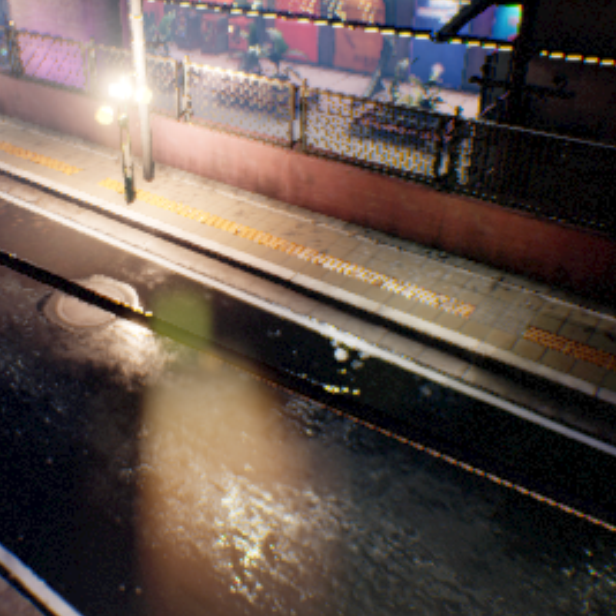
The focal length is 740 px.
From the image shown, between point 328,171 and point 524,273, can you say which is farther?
point 328,171

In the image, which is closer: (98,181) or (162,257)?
(162,257)

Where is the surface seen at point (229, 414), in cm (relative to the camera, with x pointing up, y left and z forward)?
(-127, 102, 926)

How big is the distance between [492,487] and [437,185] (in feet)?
15.8

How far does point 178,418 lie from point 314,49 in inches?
1261

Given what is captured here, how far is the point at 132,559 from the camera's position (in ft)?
24.7

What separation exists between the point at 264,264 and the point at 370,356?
7.77 ft

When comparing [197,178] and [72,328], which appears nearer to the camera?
[72,328]

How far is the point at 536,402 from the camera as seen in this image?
9829mm

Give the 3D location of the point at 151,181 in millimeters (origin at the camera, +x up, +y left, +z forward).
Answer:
(2468, 3051, 13838)

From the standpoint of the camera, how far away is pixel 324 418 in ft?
30.6

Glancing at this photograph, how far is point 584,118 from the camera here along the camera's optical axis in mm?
21230

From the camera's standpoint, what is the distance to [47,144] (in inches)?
597

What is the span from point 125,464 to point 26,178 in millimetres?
7726

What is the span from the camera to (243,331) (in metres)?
10.6

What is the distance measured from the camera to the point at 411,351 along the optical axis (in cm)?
1046

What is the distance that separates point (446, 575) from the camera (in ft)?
25.5

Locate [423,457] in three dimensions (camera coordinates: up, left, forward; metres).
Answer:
(-1.62, -1.18, 8.97)

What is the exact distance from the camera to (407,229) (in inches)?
481

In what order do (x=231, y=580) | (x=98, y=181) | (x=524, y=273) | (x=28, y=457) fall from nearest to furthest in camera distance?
1. (x=231, y=580)
2. (x=28, y=457)
3. (x=524, y=273)
4. (x=98, y=181)

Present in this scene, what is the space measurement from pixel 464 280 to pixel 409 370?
2.09 meters

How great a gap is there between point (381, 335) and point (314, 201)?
126 inches

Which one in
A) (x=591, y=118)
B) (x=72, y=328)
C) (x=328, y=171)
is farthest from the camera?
(x=591, y=118)
